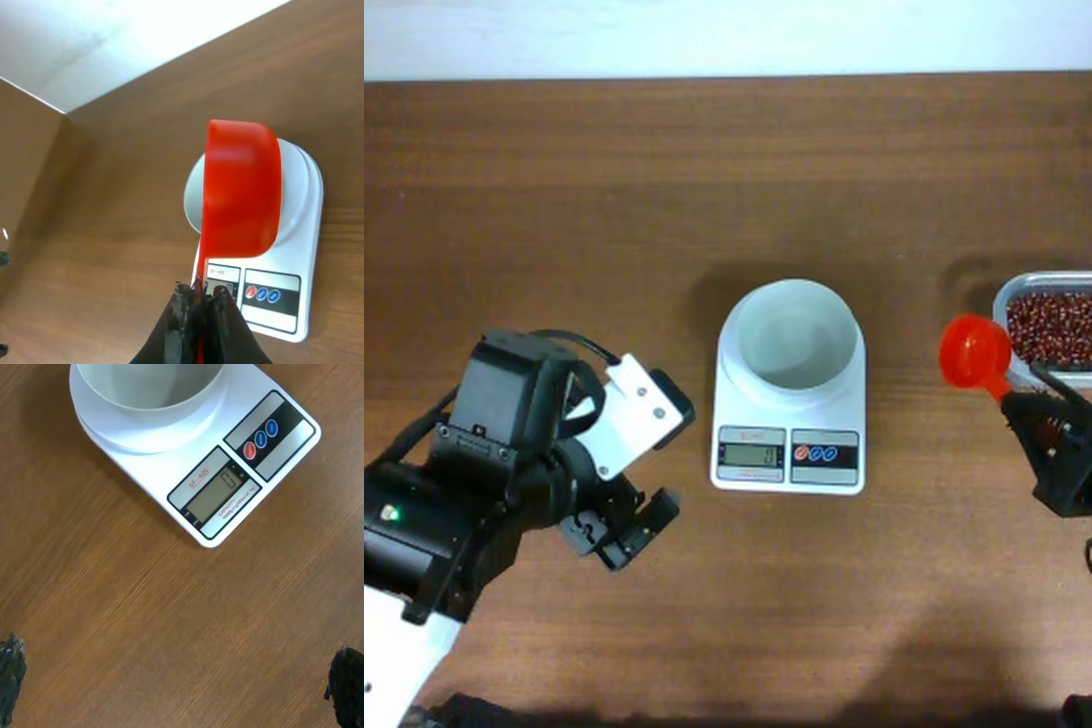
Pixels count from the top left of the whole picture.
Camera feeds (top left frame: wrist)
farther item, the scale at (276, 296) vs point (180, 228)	point (180, 228)
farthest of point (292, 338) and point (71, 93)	point (71, 93)
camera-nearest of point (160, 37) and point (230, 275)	point (230, 275)
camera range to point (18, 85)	101.7 cm
